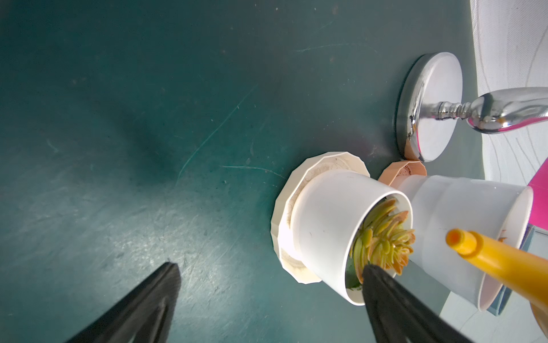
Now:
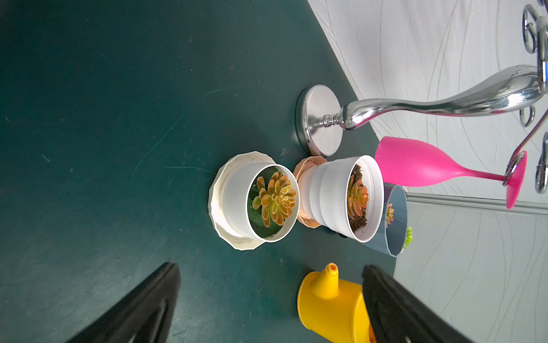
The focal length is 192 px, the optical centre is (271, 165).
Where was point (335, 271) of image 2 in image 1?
hidden
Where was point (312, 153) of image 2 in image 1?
[406, 155]
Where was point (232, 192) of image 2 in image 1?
[318, 222]
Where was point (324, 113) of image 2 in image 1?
[442, 98]
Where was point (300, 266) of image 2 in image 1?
hidden
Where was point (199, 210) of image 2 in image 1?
[260, 227]
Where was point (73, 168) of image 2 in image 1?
[94, 163]
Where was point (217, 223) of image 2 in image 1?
[282, 250]
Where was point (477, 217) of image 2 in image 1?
out of view
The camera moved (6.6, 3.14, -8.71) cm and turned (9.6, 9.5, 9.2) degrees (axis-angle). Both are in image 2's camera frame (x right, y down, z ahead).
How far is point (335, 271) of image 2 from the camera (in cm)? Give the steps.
In image 1: hidden, so can't triangulate
Depth by eye ≈ 33.1 cm
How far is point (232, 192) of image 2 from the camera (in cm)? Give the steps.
In image 1: (318, 222)
Lens distortion: small
Without the rotation = (318, 222) rotated by (-9.6, -9.5, -9.2) degrees = (299, 250)
Disparity in x = 299 − 232 = 67 px
Pixels from centre = 299 − 271 = 28 px
Depth = (focal length × move right − pixels from centre × move ahead) / disparity = (192 × 6.6 − 28 × (-8.71)) / 67 = (1267.2 − (-243.88)) / 67 = 1511.08 / 67 = 22.6 cm
